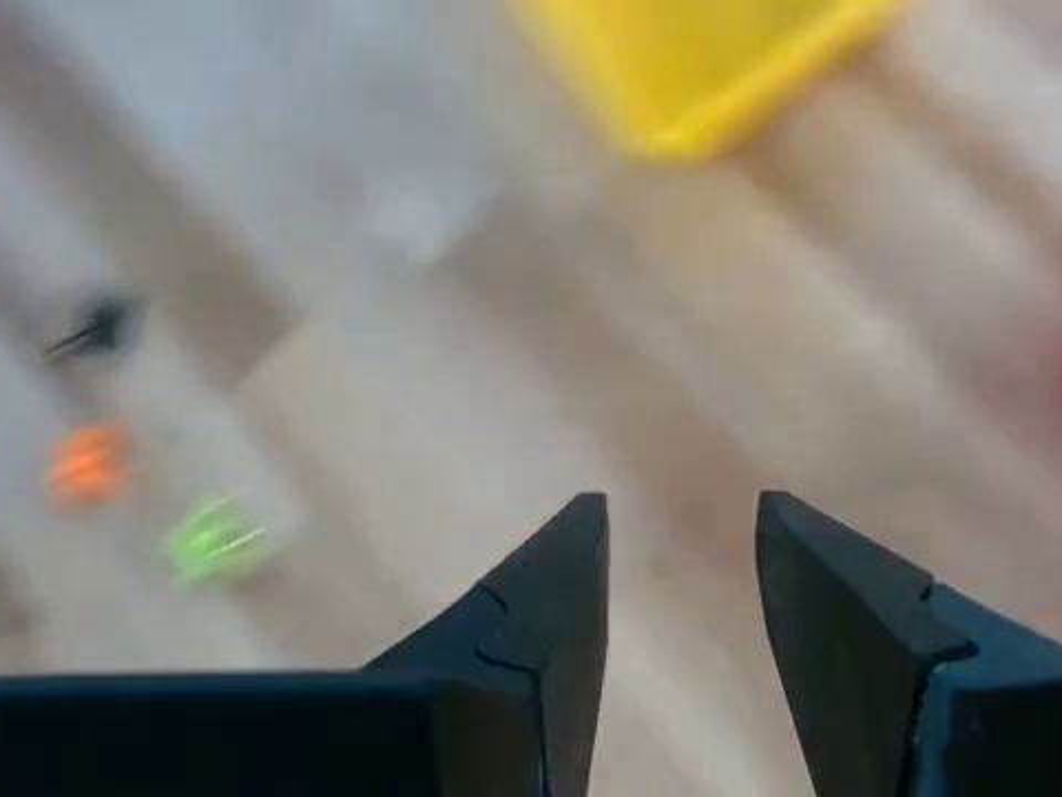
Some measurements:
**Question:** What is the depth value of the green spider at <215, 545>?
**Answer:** About 24.3 centimeters

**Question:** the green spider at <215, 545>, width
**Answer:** About 3.0 centimeters

